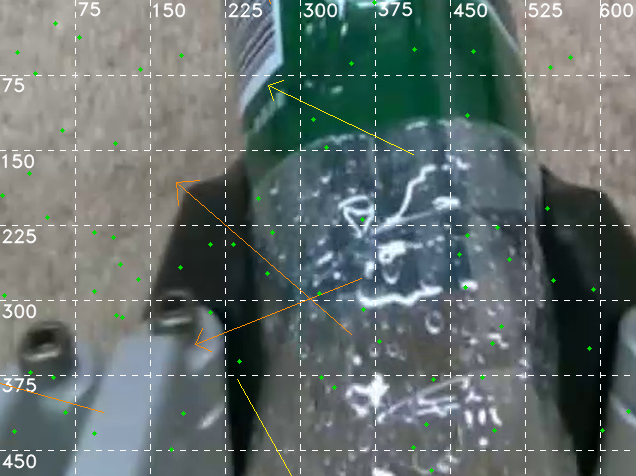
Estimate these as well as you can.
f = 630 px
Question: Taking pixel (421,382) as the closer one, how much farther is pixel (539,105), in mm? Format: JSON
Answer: {"value_mm": 66}

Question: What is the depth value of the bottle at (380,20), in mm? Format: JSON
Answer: {"value_mm": 94}

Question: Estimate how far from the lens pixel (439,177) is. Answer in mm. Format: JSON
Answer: {"value_mm": 91}

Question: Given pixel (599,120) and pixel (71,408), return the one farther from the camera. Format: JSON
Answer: {"value": "pixel (599,120)"}

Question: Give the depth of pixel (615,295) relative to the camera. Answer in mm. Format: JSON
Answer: {"value_mm": 88}

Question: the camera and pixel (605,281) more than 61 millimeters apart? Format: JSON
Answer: {"value": true}

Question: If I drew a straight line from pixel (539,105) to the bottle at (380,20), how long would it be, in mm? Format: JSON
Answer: {"value_mm": 75}

